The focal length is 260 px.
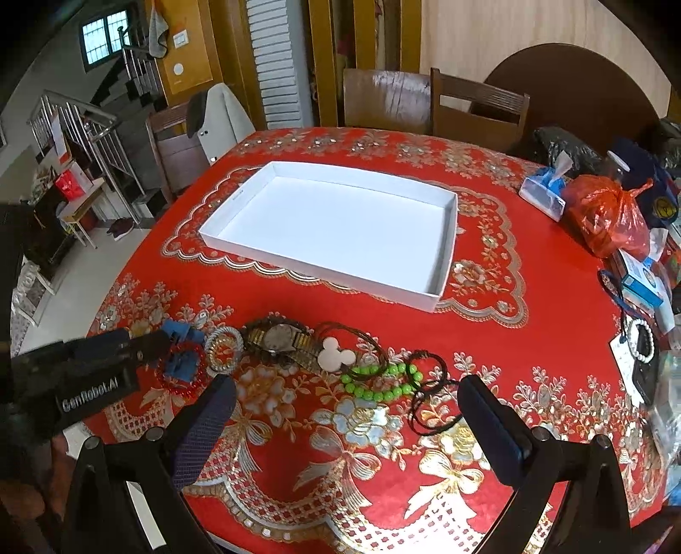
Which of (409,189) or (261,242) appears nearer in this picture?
(261,242)

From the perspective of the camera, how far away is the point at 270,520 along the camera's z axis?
173mm

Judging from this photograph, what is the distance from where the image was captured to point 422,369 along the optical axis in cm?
25.0

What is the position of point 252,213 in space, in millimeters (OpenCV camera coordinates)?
(-149, -145, 394)

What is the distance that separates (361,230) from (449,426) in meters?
0.272

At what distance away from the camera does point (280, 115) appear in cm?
99.1

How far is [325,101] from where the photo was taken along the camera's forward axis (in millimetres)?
902

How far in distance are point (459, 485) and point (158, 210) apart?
254.3 cm

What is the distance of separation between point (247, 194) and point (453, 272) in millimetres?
353

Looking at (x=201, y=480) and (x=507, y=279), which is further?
(x=507, y=279)

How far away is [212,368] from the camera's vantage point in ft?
0.833

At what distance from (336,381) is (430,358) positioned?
0.323 ft

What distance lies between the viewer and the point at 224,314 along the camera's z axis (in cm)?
29.5

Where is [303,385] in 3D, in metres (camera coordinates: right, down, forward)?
(-0.040, 0.082, 0.247)

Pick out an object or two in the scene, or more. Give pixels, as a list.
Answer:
- black cords [429,405]
- green bead bracelet [374,390]

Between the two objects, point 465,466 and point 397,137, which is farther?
point 397,137

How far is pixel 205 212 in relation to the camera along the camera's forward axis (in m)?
0.416

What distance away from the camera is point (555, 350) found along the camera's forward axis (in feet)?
0.806
